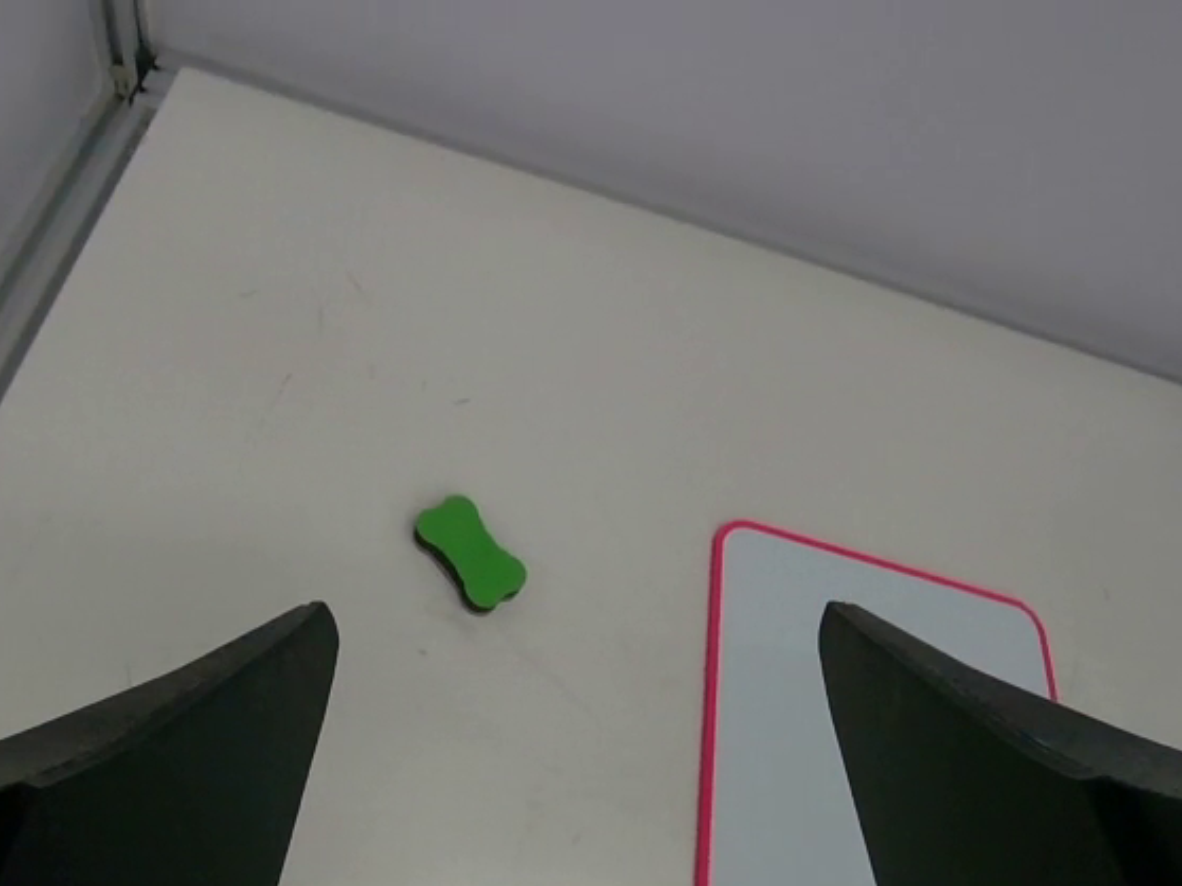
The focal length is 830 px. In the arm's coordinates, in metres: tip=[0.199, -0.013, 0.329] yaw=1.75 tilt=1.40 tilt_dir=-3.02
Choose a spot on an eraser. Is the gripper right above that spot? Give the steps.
Eraser: pixel (471, 554)
Going straight down, the gripper lands at: (399, 853)
Error right in the image ~ 0.025 m
Error up in the image ~ 0.171 m
Image right, in the arm's axes = (cos(yaw), sin(yaw)) = (cos(1.75), sin(1.75)) = (-0.178, 0.984)
Image up, in the arm's axes = (-sin(yaw), cos(yaw)) = (-0.984, -0.178)
Move = error right * image right + error up * image up = 0.025 * (-0.178, 0.984) + 0.171 * (-0.984, -0.178) = (-0.173, -0.006) m
Target = tip + move = (0.199, -0.013) + (-0.173, -0.006) = (0.026, -0.019) m
Length of the move = sqrt((-0.173)**2 + (-0.006)**2) = 0.173 m
Lined up (within 0.02 m)? 0.173 >= 0.02, so no
